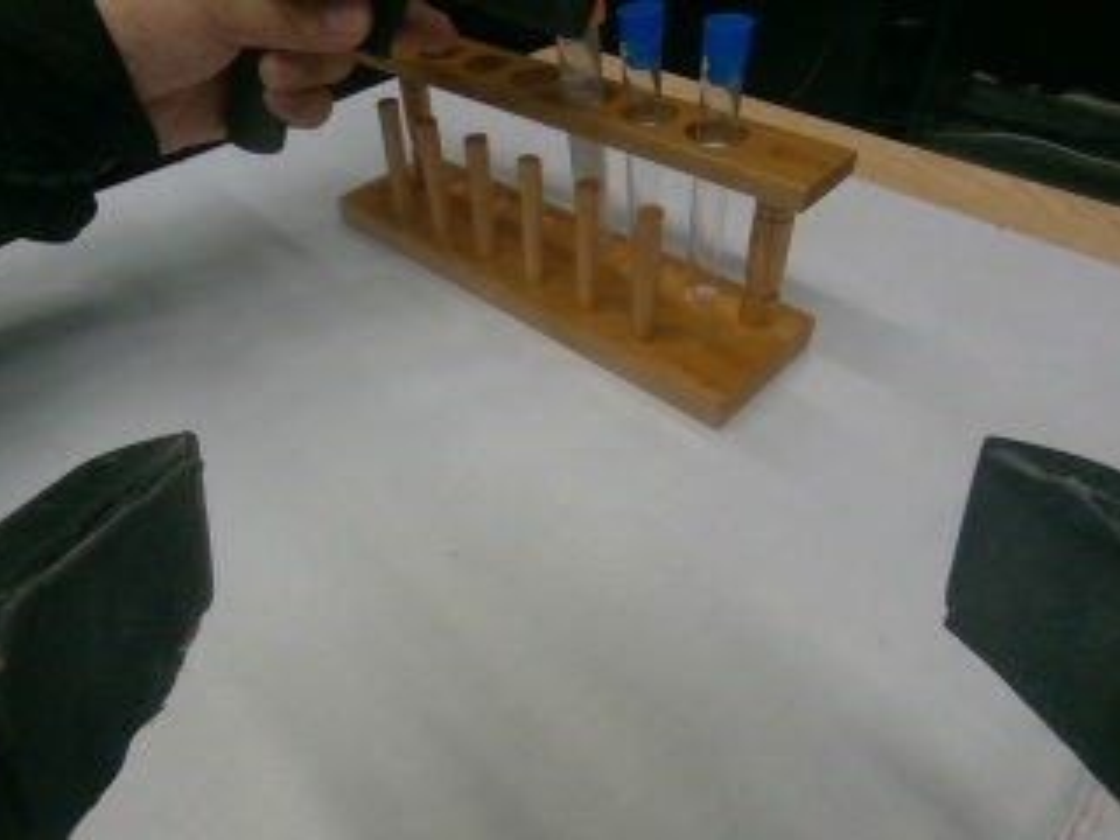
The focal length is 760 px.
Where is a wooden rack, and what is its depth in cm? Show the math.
Pixel: (589, 285)
Endpoints: (550, 335), (619, 92)
Size in pixels = √((619 - 550)² + (335 - 92)²) = 253 px
Real size ≈ 10.0 cm
Distance = focal length × real size / size in pixels = 760 × 10.0 / 253 = 30.0 cm
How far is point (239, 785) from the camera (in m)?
0.205
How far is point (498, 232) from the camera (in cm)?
36.9
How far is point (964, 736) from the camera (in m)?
0.201
